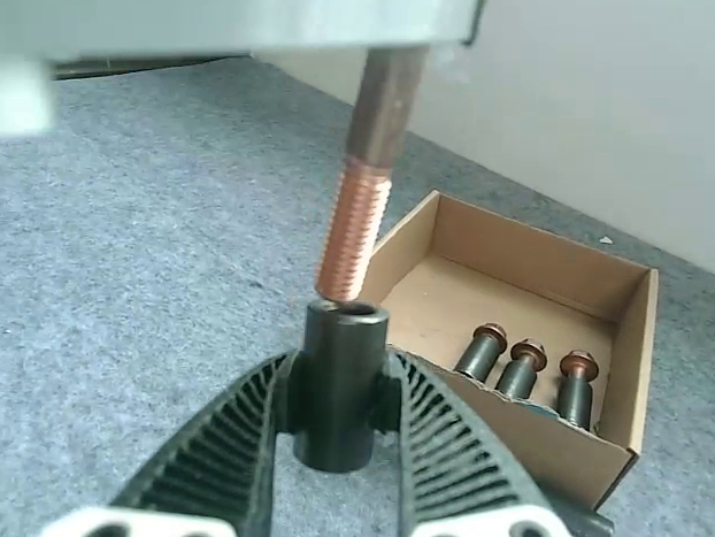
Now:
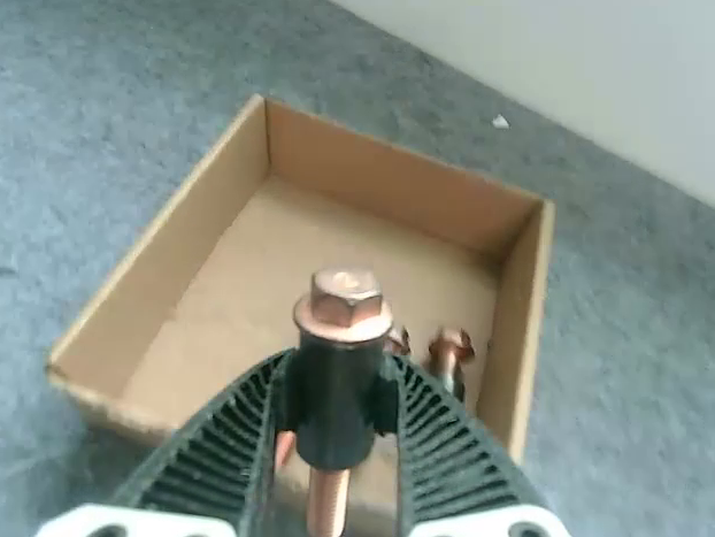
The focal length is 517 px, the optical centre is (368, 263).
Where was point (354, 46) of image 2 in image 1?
[486, 185]
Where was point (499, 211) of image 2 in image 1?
[613, 278]
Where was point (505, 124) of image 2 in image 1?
[609, 241]
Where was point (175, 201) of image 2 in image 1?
[388, 235]
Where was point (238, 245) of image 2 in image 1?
[409, 289]
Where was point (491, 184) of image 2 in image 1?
[606, 255]
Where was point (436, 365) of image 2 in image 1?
[565, 379]
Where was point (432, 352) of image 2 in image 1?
[562, 369]
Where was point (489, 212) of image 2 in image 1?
[604, 279]
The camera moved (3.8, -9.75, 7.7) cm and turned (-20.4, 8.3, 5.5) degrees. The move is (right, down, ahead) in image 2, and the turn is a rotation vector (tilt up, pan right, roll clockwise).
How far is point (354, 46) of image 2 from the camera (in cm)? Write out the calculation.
In image 1: (486, 185)
Lens distortion: small
Corrected for the turn = (486, 185) rotated by (20.4, -8.3, -5.5) degrees = (400, -28)
Disparity in y = -28 - 46 = -74 px
Pixels from centre = -28 - 263 = -291 px
Depth = (focal length * move down - pixels from centre * move ahead) / disparity = (517 * (-9.75) - (-291) * 7.7) / (-74) = (-5040.75 - (-2240.7)) / (-74) = -2800.05 / (-74) = 37.8 cm
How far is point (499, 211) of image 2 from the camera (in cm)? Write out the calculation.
In image 1: (613, 278)
Lens distortion: small
Corrected for the turn = (613, 278) rotated by (20.4, -8.3, -5.5) degrees = (529, 71)
Disparity in y = 71 - 211 = -140 px
Pixels from centre = 71 - 263 = -192 px
Depth = (focal length * move down - pixels from centre * move ahead) / disparity = (517 * (-9.75) - (-192) * 7.7) / (-140) = (-5040.75 - (-1478.4)) / (-140) = -3562.35 / (-140) = 25.4 cm
